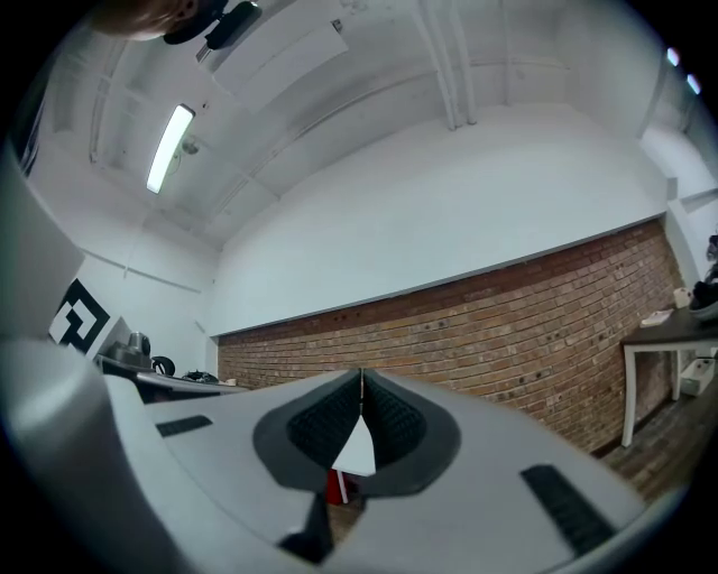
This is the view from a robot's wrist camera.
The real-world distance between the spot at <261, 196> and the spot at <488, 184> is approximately 263 cm.
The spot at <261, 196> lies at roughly 206 cm from the camera.
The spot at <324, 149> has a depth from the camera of 164 cm.
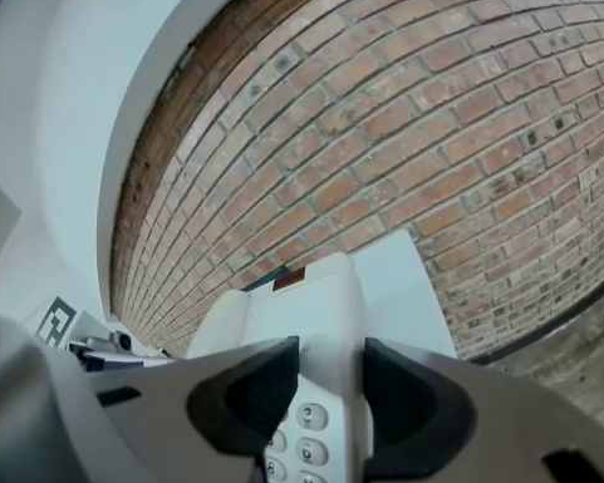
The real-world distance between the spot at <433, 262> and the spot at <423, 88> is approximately 40 cm.
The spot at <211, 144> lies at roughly 46 cm from the camera.
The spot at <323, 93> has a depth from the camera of 33 cm.
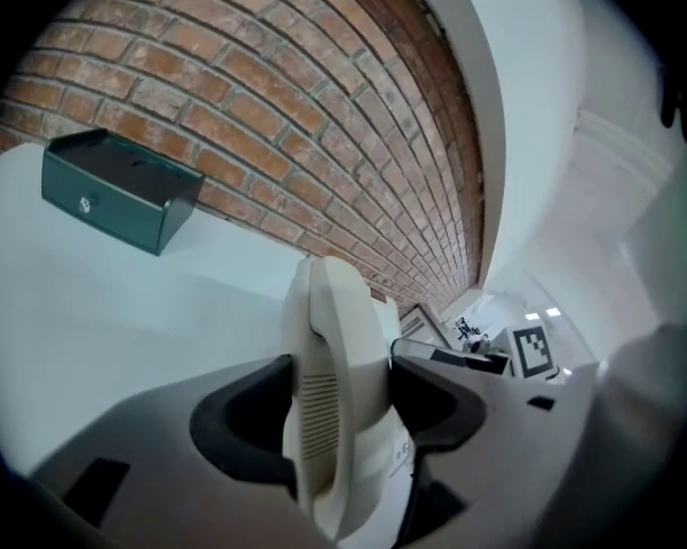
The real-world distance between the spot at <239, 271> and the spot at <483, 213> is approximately 122 cm.
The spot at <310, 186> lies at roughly 37 cm from the camera.
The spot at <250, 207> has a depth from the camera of 34 cm.
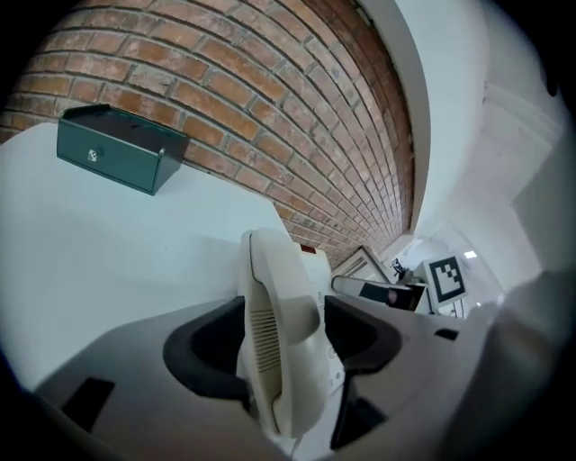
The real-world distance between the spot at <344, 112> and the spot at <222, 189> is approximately 45 cm.
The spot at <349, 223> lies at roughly 87 cm from the camera.
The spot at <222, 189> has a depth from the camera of 34 cm.
